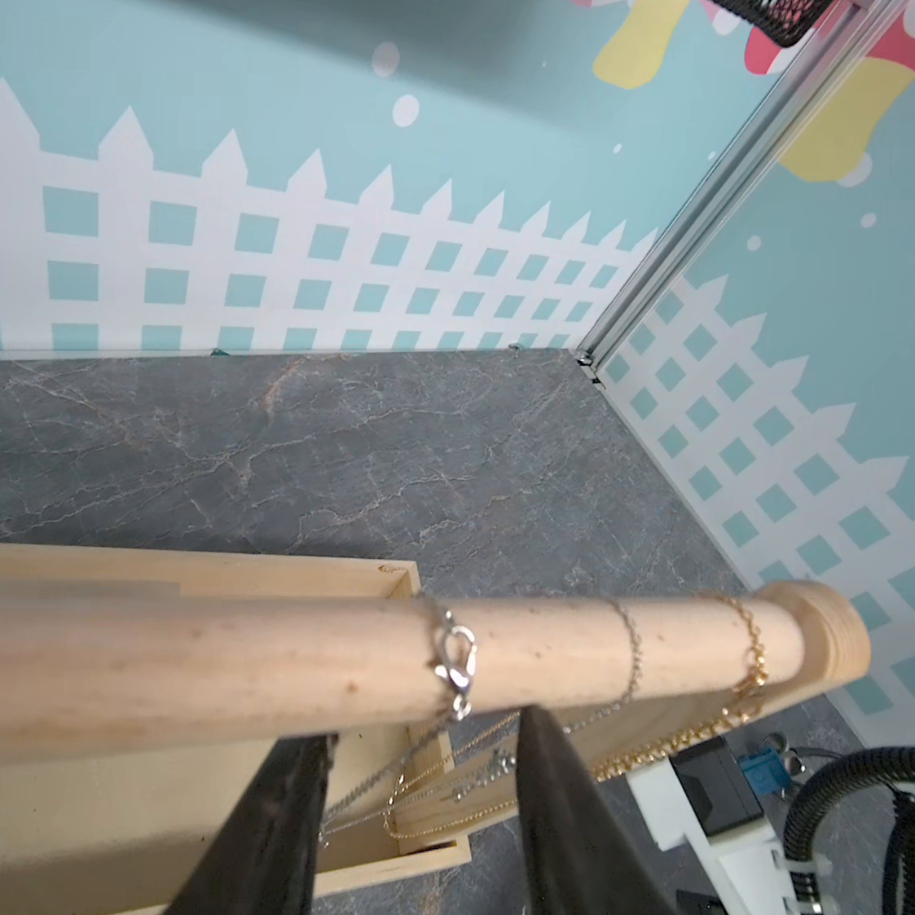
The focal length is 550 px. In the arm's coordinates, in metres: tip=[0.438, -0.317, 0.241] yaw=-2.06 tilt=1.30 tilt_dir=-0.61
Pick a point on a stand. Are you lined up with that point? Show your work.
Stand: pixel (45, 677)
Going straight down, the gripper lands at: (410, 749)
Offset right in the picture ≈ -0.054 m
Offset up in the picture ≈ -0.006 m (measured parallel to the ground, though from here the point appears above the landing spot)
Picture right, in the arm's axes = (cos(yaw), sin(yaw)) = (cos(-2.06), sin(-2.06)) = (-0.470, -0.883)
Picture up, in the arm's axes = (-sin(yaw), cos(yaw)) = (0.883, -0.470)
Move = offset right × picture right + offset up × picture up = -0.054 × (-0.470, -0.883) + (-0.006) × (0.883, -0.470) = (0.020, 0.051) m
Goal = tip + move = (0.438, -0.317) + (0.020, 0.051) = (0.458, -0.266) m
Length of the move = √(0.020² + 0.051²) = 0.055 m
Lined up (within 0.02 m)? 0.055 ≥ 0.02, so no
